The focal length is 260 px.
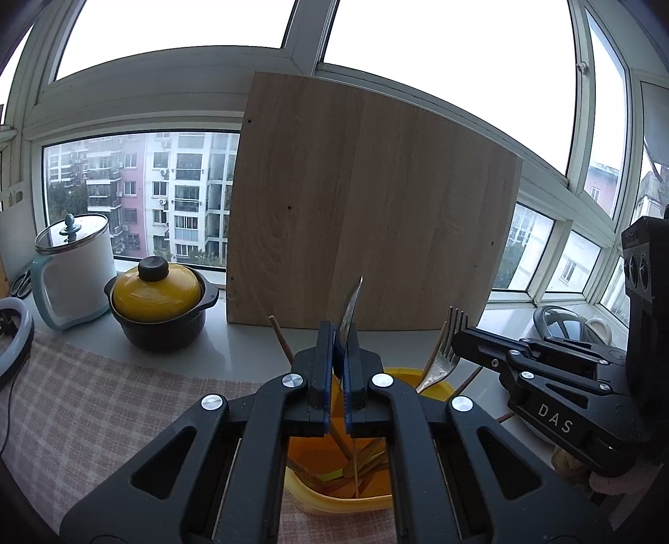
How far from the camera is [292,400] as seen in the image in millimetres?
73

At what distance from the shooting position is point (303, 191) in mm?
368

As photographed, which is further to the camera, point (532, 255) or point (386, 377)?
point (532, 255)

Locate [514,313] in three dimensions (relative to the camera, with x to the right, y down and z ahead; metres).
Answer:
(0.558, 0.153, 0.649)

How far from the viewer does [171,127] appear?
35.0 centimetres

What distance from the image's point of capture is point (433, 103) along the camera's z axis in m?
0.42

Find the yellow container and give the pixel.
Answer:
[437,383]

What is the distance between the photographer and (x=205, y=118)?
33.9cm

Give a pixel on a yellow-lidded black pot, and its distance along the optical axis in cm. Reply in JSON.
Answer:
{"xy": [157, 308], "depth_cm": 28.0}

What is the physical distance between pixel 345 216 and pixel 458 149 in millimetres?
241

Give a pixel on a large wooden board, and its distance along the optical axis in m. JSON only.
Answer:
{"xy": [368, 209], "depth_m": 0.397}

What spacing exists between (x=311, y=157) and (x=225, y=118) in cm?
16.7

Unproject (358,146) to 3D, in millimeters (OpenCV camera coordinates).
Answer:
(36, -178, 360)

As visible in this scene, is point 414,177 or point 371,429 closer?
point 371,429

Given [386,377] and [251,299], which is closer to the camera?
[386,377]

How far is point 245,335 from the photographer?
398mm

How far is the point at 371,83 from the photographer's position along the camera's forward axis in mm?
386

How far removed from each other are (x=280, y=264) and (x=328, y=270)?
0.08 m

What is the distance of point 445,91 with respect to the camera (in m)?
0.44

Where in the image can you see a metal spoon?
(350, 308)

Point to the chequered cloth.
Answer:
(105, 410)

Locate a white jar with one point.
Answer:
(71, 272)

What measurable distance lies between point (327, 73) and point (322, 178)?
21.2 centimetres
